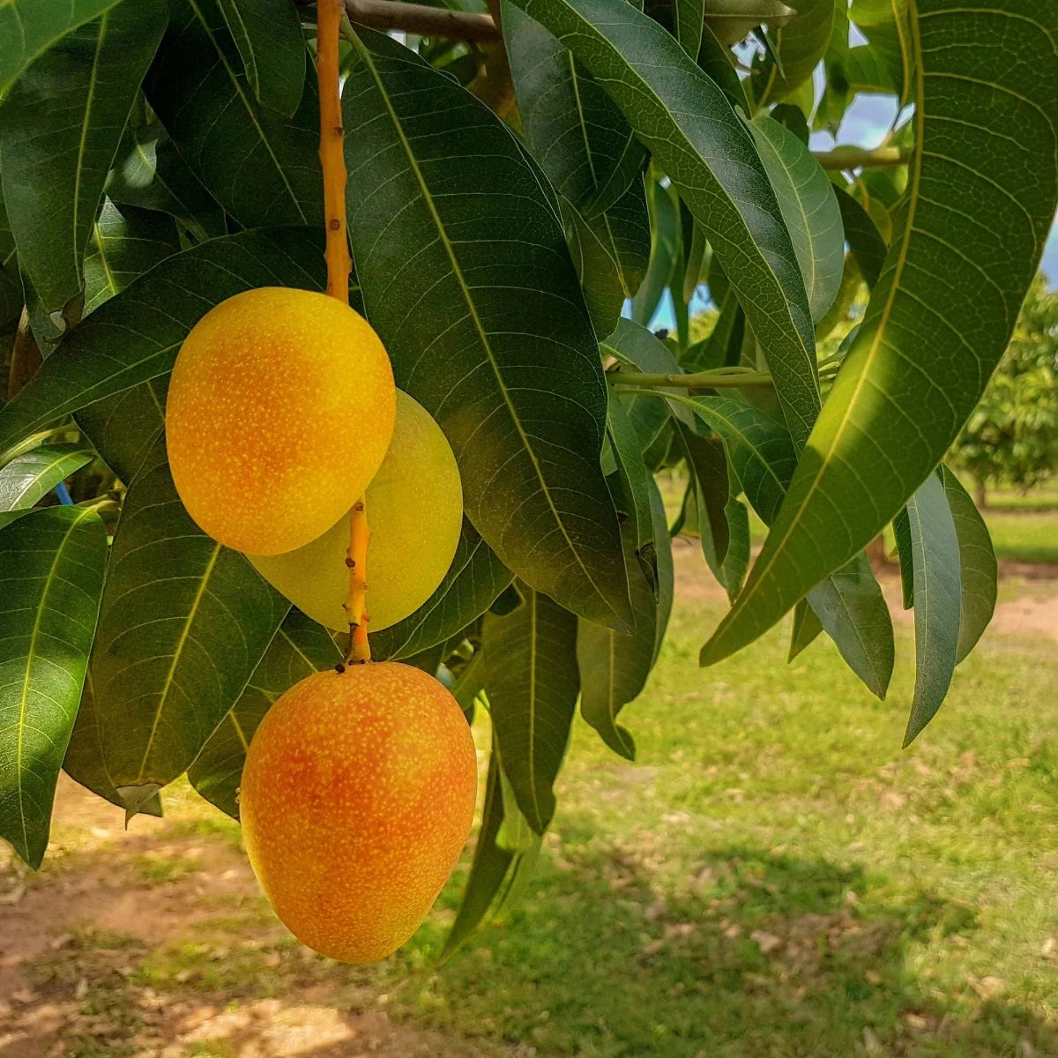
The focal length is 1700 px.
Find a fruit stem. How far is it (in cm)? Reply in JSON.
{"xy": [358, 585], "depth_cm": 53.2}
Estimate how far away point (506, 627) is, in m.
1.12
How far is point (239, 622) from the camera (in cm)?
72.9
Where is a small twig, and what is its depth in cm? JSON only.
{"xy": [693, 380], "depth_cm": 92.2}
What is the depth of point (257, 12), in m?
0.65
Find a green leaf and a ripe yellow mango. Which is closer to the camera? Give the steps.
Green leaf: at (482, 322), depth ≈ 64.8 cm
Ripe yellow mango: at (358, 805), depth ≈ 52.0 cm
Comparison: 52.0 < 64.8
Closer to the camera: ripe yellow mango
